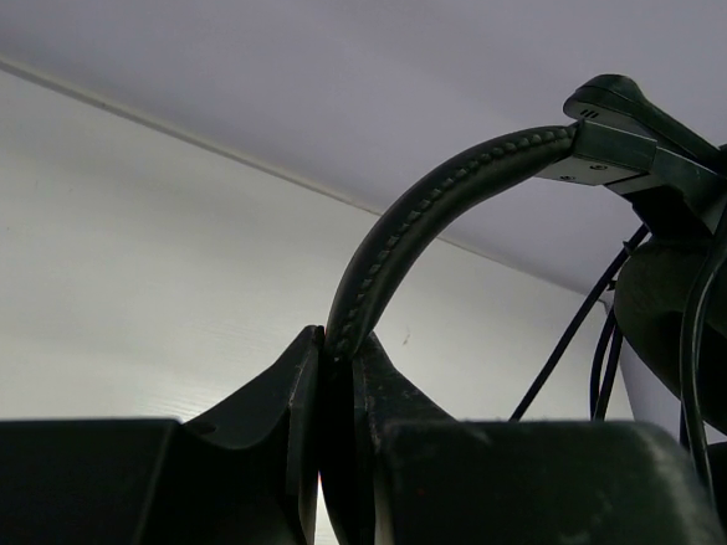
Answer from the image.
**Question:** Which is the far one, the surface at (x=210, y=91) or the surface at (x=292, y=371)?
**Answer:** surface at (x=210, y=91)

**Question:** In three-dimensional space, how far apart are the surface at (x=593, y=234) and the curved headband near (x=434, y=209) in inches? A rough figure will do. Number only.
**Answer:** 29

**Question:** Which object has the greater depth, the surface at (x=159, y=324) or the curved headband near (x=434, y=209)?
**Answer:** surface at (x=159, y=324)

**Question:** Is the surface at (x=593, y=234) nearer the camera than the surface at (x=423, y=1) is? Write 1 for yes and 0 for no.
**Answer:** 0

**Question:** What depth would a depth sensor at the camera report for the surface at (x=382, y=401) in inches? A rough figure will do. Number only.
**Answer:** 3

**Question:** Work out how far the surface at (x=429, y=155) is from the camera's viewpoint. Give it in inches. A rough figure will do. Number only.
**Answer:** 25

